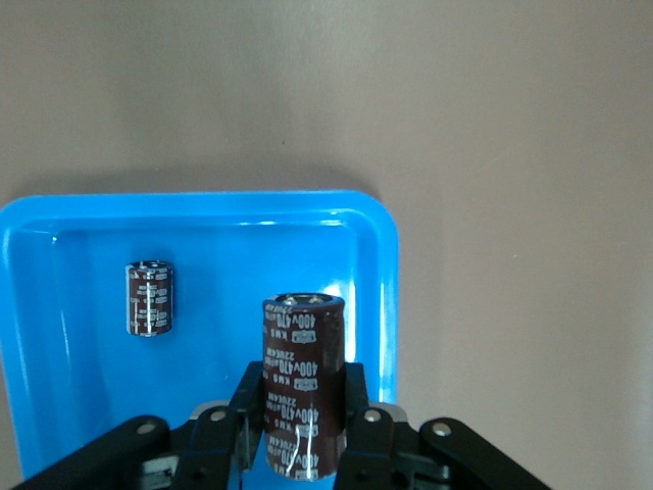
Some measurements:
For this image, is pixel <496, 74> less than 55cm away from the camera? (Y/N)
Y
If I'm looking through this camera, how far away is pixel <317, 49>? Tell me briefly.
Pixel <317, 49> sits about 26.9cm away.
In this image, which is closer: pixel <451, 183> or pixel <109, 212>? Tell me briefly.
Pixel <109, 212> sits closer.
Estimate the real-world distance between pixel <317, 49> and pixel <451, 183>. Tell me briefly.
approx 13.4cm
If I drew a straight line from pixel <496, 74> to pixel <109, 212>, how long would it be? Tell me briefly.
They're about 27.9cm apart.
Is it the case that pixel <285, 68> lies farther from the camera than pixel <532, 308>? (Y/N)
N
